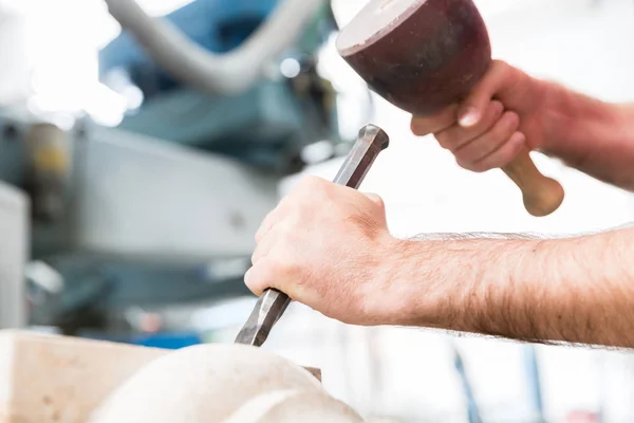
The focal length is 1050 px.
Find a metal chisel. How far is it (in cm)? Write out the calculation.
Pixel: (343, 178)
Edge pixels: (246, 343), (379, 129)
Size in the image = sqrt((379 - 246)**2 + (343 - 129)**2) = 252 px
Physical size ~ 18.5 cm
Depth = focal length * physical size / size in the image = 1050 * 18.5 / 252 = 77.1 cm
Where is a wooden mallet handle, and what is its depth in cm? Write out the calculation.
Pixel: (535, 186)
Edge pixels: (514, 160), (554, 210)
Size in the image = sqrt((554 - 514)**2 + (210 - 160)**2) = 64 px
Physical size ~ 5.8 cm
Depth = focal length * physical size / size in the image = 1050 * 5.8 / 64 = 95.2 cm
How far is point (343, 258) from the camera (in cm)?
70.9
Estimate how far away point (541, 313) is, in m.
0.67
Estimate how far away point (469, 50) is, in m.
0.80
